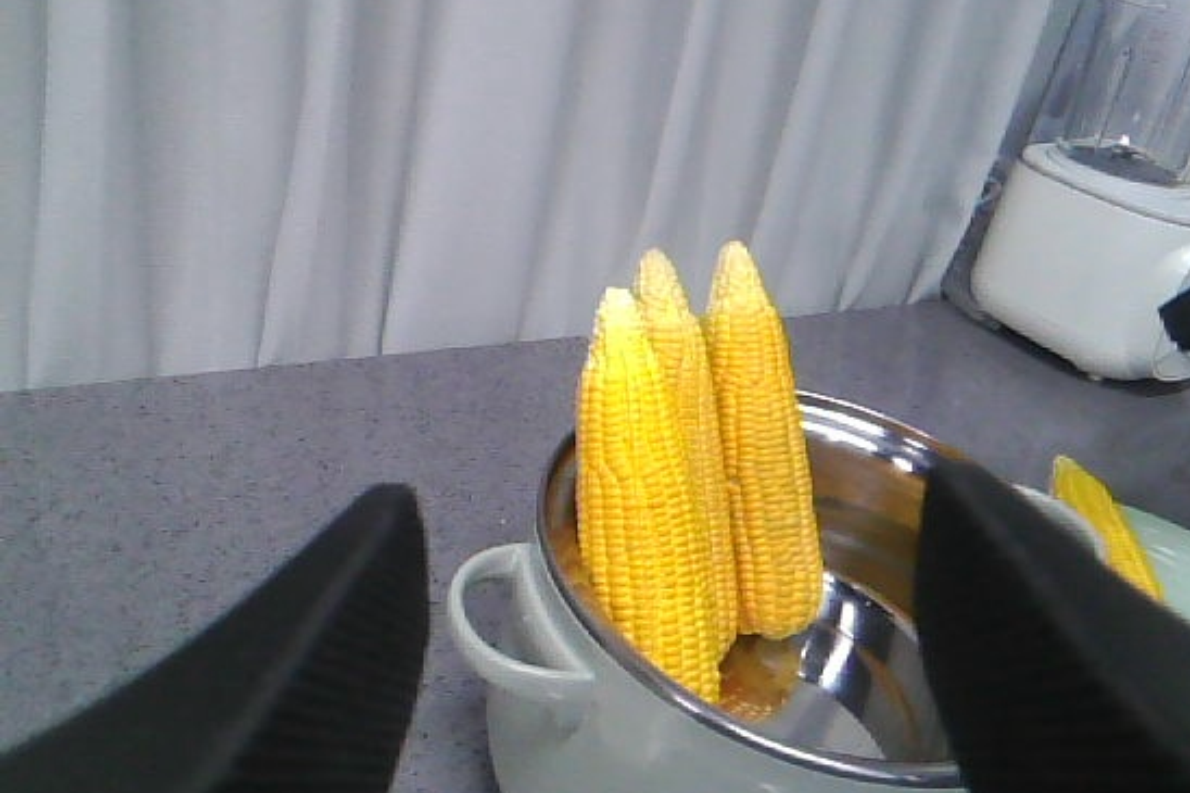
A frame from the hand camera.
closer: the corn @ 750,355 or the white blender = the corn
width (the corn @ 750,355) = 4 centimeters
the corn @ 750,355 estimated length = 18 centimeters
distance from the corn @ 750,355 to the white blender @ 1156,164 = 64 centimeters
